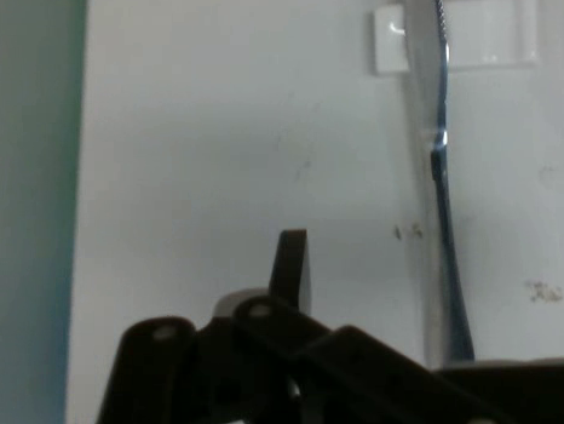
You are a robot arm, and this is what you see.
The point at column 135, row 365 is 24cm above the table.
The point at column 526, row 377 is 23cm above the table.
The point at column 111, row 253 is 0cm above the table.
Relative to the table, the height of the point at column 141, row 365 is 24cm.
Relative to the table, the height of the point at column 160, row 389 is 25cm.
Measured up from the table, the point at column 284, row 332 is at 23cm.
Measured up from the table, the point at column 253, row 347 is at 23cm.
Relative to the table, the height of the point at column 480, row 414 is 25cm.
